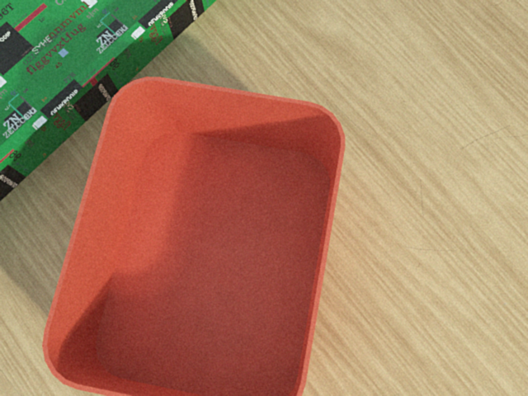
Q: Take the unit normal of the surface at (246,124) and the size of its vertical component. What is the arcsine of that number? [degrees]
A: 0
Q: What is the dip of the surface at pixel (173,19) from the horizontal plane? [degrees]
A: 90
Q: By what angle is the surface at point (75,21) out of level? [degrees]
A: 0
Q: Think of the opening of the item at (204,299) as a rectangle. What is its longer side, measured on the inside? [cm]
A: 15.2
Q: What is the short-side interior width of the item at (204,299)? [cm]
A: 11.8
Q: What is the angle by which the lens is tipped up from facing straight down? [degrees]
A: 16
